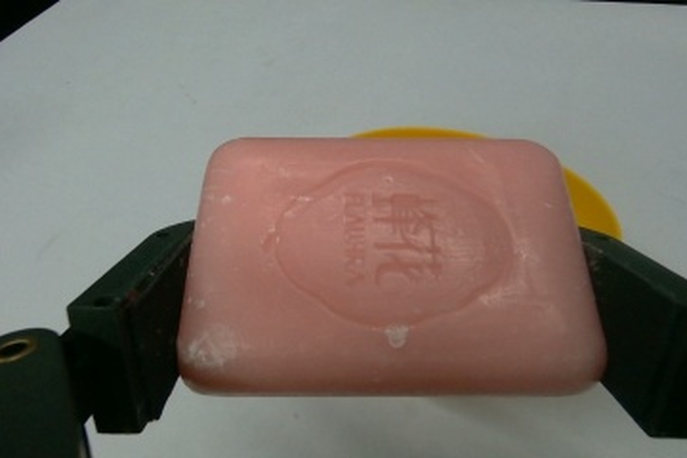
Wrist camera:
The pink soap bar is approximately 5.0 cm in width.
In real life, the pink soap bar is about 7.5 cm long.
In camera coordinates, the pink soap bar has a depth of 7.5 cm.
